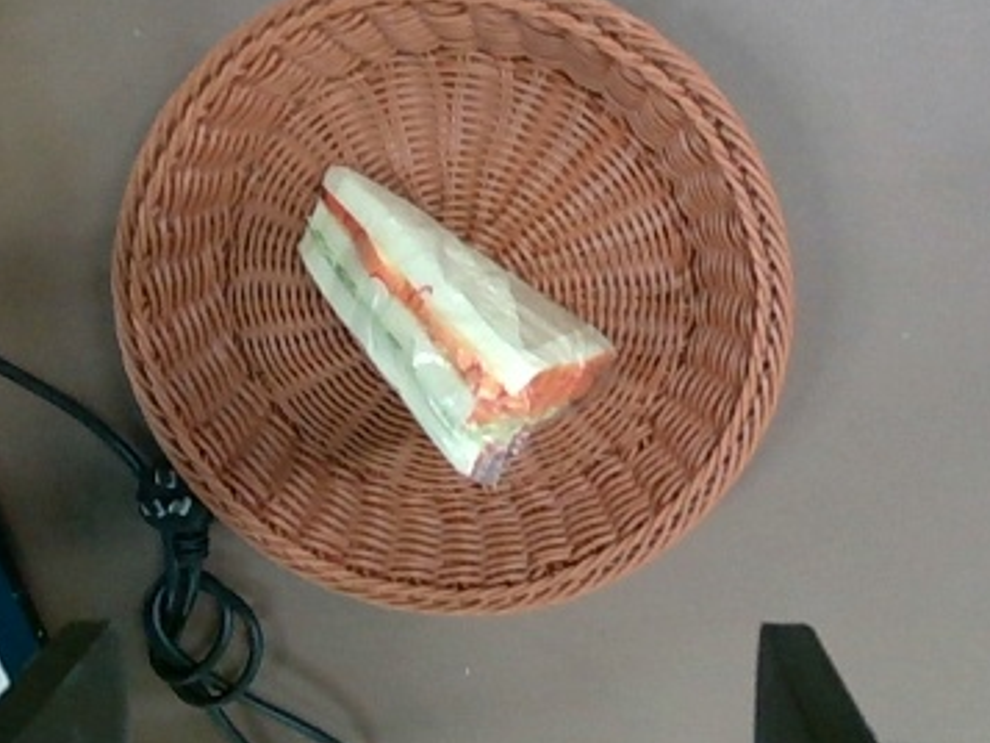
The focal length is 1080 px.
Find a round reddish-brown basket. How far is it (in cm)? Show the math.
Position in the image: (231, 145)
Edge pixels: (115, 288), (791, 288)
Apparent span = 791 - 115 = 676 px
Real span ≈ 29.1 cm
Distance = focal length * real span / apparent span = 1080 * 29.1 / 676 = 46.5 cm
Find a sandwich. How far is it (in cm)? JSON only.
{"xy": [447, 314], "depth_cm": 41.5}
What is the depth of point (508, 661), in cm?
57.6
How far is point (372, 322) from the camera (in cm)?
43.7
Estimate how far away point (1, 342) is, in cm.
53.4
